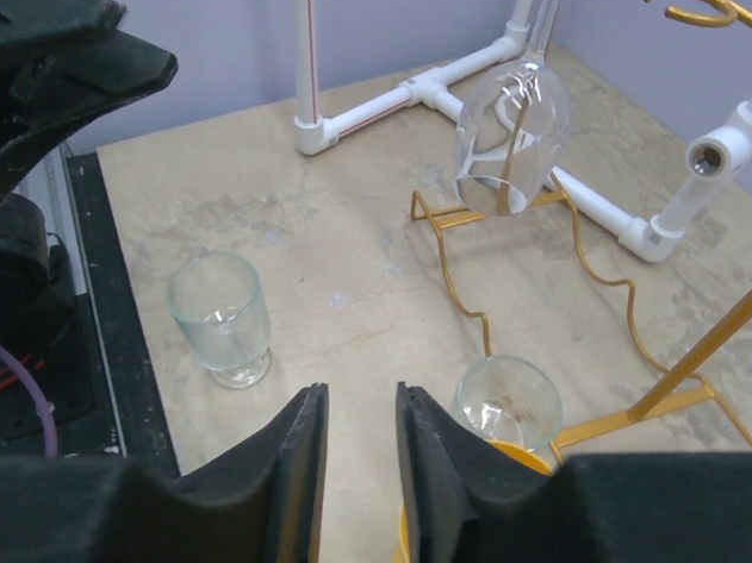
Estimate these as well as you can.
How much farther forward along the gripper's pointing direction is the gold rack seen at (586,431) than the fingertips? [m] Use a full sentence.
Projected onto the approach axis, the distance from the fingertips to the gold rack comes to 0.103 meters.

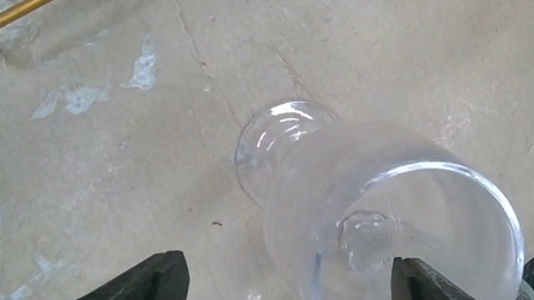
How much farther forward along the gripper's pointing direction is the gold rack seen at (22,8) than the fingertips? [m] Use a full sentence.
Projected onto the approach axis, the distance from the fingertips to the gold rack comes to 0.120 meters.

